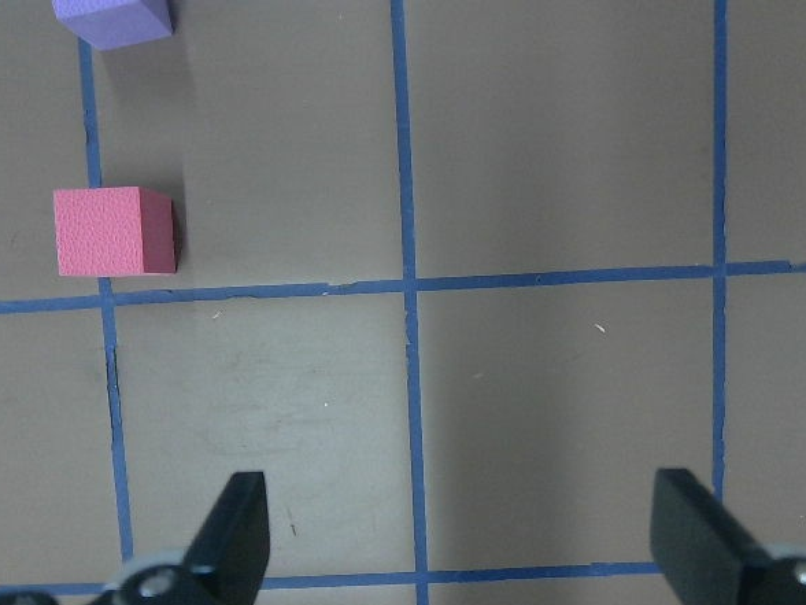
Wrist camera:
<question>How far are the pincers' tips from the block located at (114,229)?
A. 0.367 metres
B. 0.181 metres</question>
<answer>A</answer>
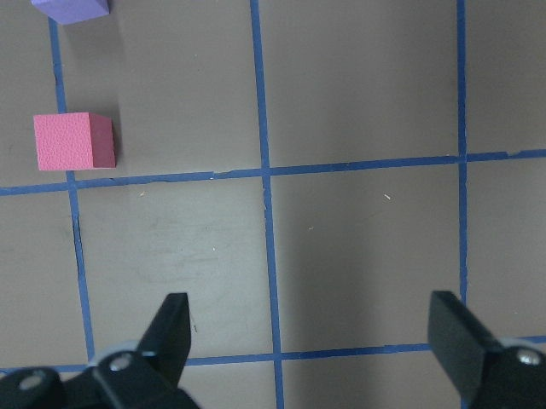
<question>How far are the pincers' tips from the block located at (74,141)?
A. 0.365 metres
B. 0.532 metres
C. 0.776 metres</question>
<answer>A</answer>
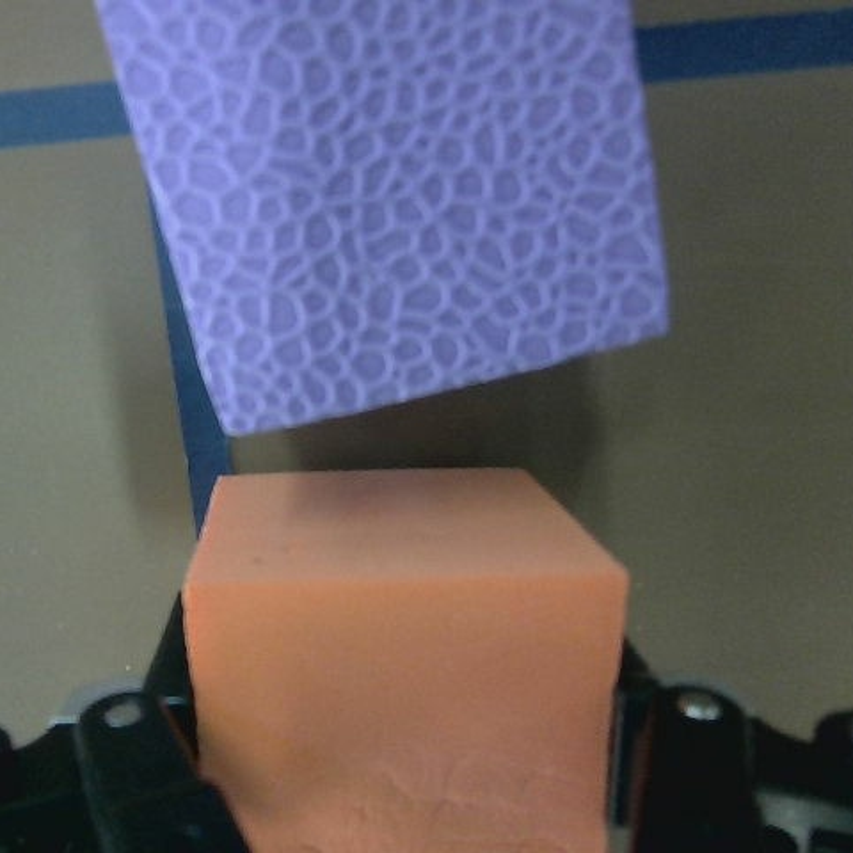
<question>How far are the pincers' tips from the block located at (404,635)?
A. 0.046 metres
B. 0.077 metres</question>
<answer>A</answer>
